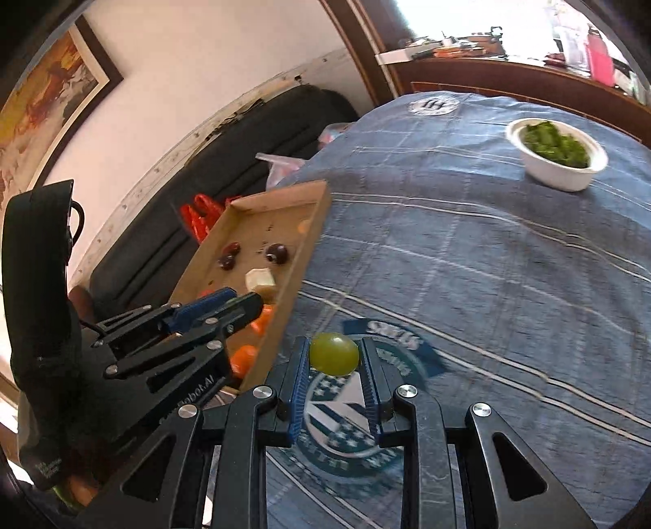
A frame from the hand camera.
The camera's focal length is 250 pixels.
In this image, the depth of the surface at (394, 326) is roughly 20.8 cm.
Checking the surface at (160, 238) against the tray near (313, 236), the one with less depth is the tray near (313, 236).
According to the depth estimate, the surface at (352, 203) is 34.1 cm from the camera.
